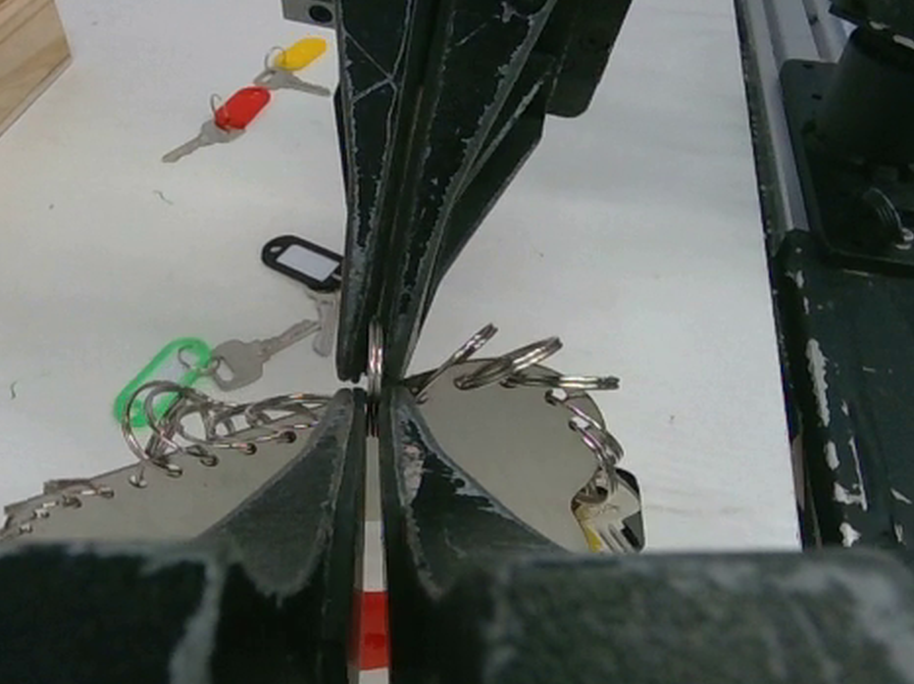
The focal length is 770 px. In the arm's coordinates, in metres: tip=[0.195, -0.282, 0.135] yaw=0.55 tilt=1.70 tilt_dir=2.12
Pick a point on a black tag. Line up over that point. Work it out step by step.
Black tag: pixel (301, 257)
Going straight down, the gripper lands at: (396, 659)
Error right in the image: about -0.042 m
Error up in the image: about 0.185 m
Image right, in the arm's axes = (cos(yaw), sin(yaw)) = (cos(0.55), sin(0.55)) = (0.853, 0.523)
Image up, in the arm's axes = (-sin(yaw), cos(yaw)) = (-0.523, 0.853)
Move = error right * image right + error up * image up = -0.042 * (0.853, 0.523) + 0.185 * (-0.523, 0.853) = (-0.133, 0.136) m
New position = tip + move = (0.195, -0.282) + (-0.133, 0.136) = (0.062, -0.146) m
Distance to move = sqrt((-0.133)^2 + 0.136^2) = 0.190 m
Lined up before moving (within 0.02 m)? 0.190 >= 0.02, so no
